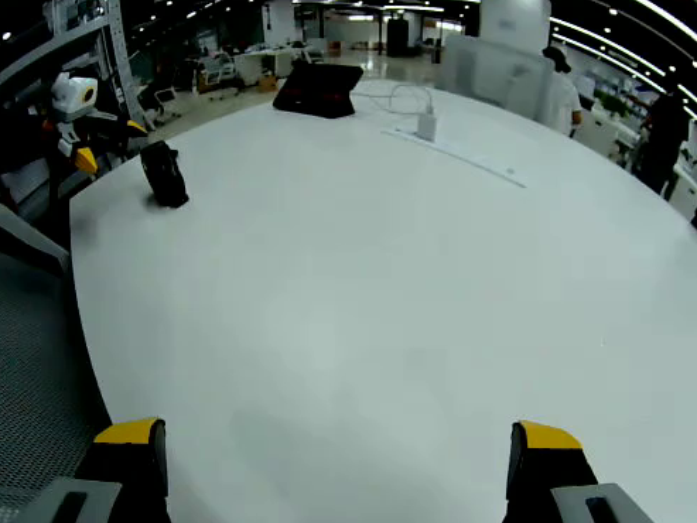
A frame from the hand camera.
The camera sees the spot at [371, 386] at a depth of 195 mm.
Of the spot at [506, 225] and the spot at [187, 315], the one farther from the camera is the spot at [506, 225].
Judging by eye, the spot at [440, 208] is 348 mm from the camera.
Between the spot at [269, 81] and the spot at [324, 317], the one more in the foreground is the spot at [324, 317].
Measured from the camera, the spot at [484, 414] is 177 mm away.
The spot at [484, 414] lies at a distance from the spot at [269, 81] of about 4354 mm.
